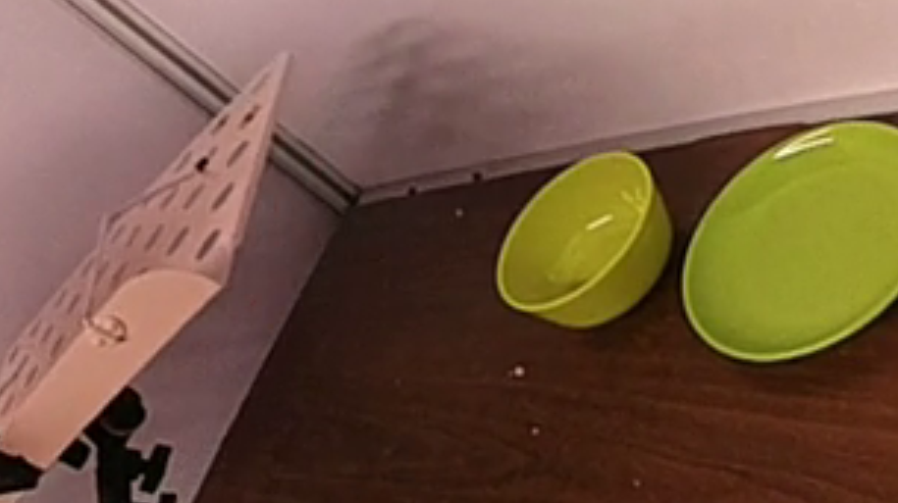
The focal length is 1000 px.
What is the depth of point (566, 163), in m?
0.746
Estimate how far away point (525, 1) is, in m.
0.627
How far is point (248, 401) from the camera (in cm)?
87.4
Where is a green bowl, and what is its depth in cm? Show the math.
Pixel: (554, 242)
Opposite edges: (523, 311), (652, 182)
Span in pixels = sqrt((652 - 523)**2 + (311 - 182)**2) = 182 px
Actual span ~ 10.7 cm
Depth = focal length * actual span / span in pixels = 1000 * 10.7 / 182 = 58.8 cm
